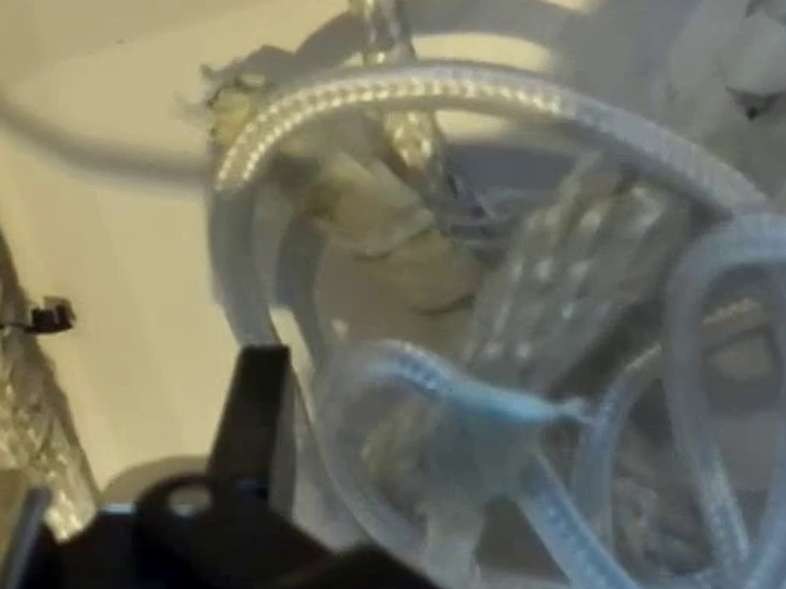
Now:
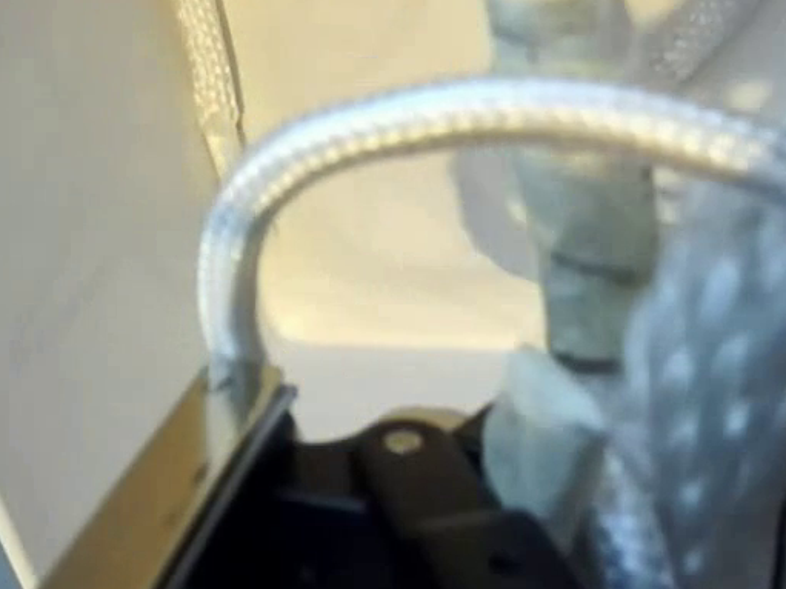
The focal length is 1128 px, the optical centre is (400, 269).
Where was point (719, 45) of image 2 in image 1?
out of view
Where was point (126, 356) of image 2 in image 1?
out of view
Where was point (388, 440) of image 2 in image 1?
on the gripper
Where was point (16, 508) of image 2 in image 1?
out of view
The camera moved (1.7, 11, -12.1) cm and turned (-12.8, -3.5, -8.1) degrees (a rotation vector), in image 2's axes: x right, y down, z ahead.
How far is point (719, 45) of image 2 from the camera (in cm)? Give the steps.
Same point in image 1: out of view, so can't triangulate
Depth ≈ 33.4 cm
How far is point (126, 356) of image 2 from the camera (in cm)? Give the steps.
Same point in image 1: out of view, so can't triangulate
Depth ≈ 37.3 cm
